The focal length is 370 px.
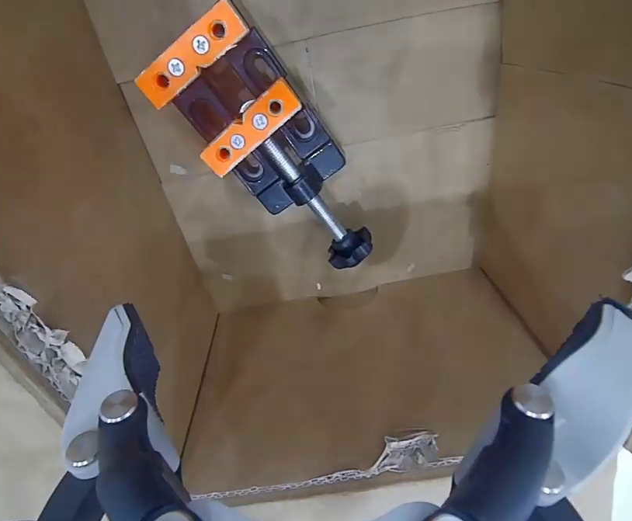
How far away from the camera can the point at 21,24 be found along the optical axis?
5.82 inches

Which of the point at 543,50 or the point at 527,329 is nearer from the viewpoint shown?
the point at 543,50

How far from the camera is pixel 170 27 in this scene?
0.681 ft

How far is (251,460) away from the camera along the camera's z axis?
0.186 metres

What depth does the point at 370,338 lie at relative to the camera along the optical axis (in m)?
0.241

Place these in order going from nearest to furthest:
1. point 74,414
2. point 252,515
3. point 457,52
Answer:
point 74,414, point 252,515, point 457,52

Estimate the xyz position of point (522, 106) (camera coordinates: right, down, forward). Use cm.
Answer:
(11.5, -8.4, 20.7)

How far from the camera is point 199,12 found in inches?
8.04

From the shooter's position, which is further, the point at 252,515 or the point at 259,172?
the point at 259,172

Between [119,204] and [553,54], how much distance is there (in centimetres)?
22.7

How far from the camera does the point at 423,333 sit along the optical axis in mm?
235

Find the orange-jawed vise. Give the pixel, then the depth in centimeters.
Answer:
[239,111], 19.3 centimeters

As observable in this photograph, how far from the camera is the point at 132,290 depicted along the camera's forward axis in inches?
7.64

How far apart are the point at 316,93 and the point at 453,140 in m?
0.096

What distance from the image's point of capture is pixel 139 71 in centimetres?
21.8

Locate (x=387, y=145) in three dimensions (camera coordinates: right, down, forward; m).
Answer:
(0.046, -0.072, 0.249)

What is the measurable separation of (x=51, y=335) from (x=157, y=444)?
3.36 inches

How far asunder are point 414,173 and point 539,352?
13.4 centimetres
